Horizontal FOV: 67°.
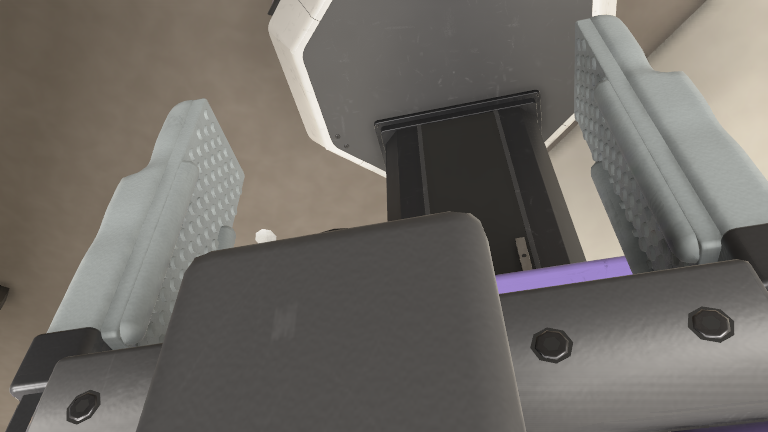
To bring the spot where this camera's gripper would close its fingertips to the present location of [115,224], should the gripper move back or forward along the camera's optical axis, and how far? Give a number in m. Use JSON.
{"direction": "back", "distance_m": 0.035}

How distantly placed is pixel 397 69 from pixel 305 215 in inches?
24.23

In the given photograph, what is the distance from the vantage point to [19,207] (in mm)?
1329

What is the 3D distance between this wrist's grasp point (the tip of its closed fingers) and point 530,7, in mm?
677

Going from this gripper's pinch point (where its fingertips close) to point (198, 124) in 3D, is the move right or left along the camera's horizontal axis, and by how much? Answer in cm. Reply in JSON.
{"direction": "left", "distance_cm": 4.9}

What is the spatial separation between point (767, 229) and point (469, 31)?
743 millimetres

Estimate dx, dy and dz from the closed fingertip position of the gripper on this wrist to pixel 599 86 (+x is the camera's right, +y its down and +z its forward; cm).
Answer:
(4.2, 0.3, -3.6)

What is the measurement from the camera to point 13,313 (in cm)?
160.6

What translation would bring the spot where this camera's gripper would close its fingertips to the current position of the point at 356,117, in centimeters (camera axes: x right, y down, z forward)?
(-4.4, -11.9, 71.8)

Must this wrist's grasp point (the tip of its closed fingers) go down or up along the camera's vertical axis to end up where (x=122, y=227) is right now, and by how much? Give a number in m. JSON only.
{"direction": "down", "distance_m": 0.032}

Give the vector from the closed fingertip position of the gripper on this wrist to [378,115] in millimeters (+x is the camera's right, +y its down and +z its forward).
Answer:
(-11, -122, 716)

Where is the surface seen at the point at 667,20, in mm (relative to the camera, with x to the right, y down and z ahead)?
(509, -351, 1036)

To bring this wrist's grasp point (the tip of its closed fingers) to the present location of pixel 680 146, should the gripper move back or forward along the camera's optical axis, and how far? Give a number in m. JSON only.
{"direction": "back", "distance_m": 0.056}

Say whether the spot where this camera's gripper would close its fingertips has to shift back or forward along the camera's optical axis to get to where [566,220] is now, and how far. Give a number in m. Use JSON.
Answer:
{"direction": "forward", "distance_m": 0.531}

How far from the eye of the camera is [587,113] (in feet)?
0.463

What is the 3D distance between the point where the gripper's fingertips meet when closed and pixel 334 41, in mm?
668

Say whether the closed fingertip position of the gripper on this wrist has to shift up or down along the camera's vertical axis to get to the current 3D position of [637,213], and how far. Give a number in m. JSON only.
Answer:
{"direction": "down", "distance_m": 0.029}

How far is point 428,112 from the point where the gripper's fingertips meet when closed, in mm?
720

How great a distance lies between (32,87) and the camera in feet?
3.648

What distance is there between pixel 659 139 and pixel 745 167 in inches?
0.58
